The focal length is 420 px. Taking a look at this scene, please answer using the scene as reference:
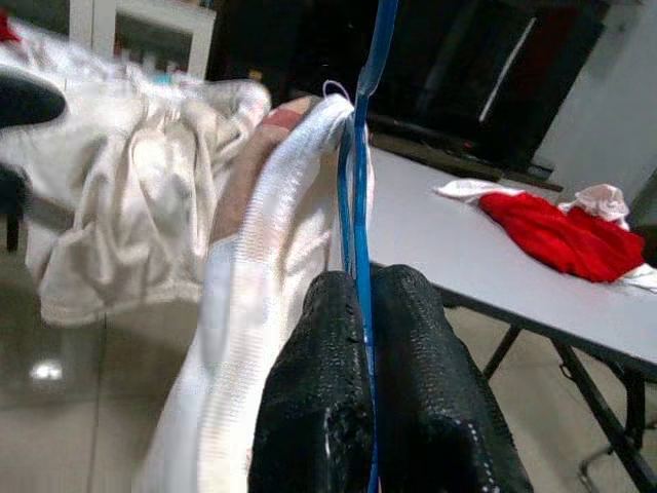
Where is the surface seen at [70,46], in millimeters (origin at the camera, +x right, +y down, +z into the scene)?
(-436, -332, 716)

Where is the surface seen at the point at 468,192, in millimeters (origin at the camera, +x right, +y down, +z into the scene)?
(315, -104, 906)

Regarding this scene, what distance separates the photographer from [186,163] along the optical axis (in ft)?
1.529

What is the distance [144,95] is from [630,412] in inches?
37.91

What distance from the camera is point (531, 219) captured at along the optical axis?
756 millimetres

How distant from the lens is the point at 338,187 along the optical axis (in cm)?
14.6

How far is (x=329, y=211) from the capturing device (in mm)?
157

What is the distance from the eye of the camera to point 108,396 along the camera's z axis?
1030 millimetres

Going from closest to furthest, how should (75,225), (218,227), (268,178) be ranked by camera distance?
(268,178)
(218,227)
(75,225)

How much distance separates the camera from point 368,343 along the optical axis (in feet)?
0.256

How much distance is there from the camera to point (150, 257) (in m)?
0.456

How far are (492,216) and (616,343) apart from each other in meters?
0.411

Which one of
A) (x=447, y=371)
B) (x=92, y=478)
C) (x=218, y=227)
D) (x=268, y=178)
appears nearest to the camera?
(x=447, y=371)

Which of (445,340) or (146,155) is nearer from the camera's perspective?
(445,340)

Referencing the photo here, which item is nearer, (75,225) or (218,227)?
(218,227)

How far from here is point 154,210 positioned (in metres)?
0.451

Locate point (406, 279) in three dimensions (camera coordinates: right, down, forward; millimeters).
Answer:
(16, 8, 83)

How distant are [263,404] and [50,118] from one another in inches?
6.65

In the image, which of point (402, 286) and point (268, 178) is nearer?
point (402, 286)

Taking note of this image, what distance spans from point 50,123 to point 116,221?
0.924ft

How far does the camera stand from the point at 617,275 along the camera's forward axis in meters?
0.675

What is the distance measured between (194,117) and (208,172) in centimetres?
9.8

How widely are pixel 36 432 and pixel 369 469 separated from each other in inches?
44.03
